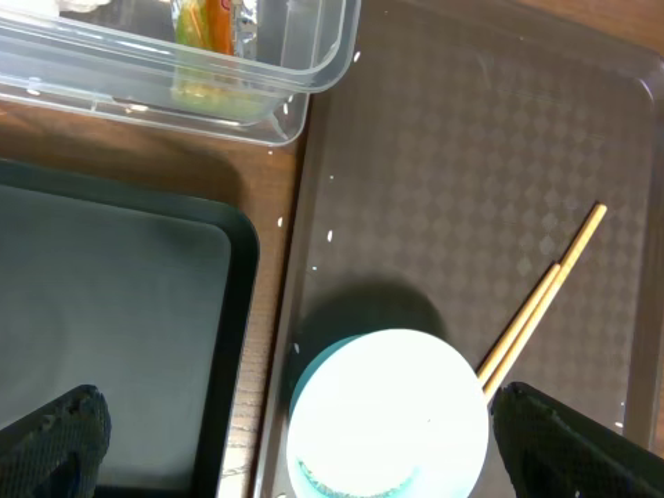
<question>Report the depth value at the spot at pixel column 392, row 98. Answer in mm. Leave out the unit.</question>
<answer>301</answer>
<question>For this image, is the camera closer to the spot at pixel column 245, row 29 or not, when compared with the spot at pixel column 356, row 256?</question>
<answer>yes</answer>
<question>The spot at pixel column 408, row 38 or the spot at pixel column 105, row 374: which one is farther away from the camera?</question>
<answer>spot at pixel column 408, row 38</answer>
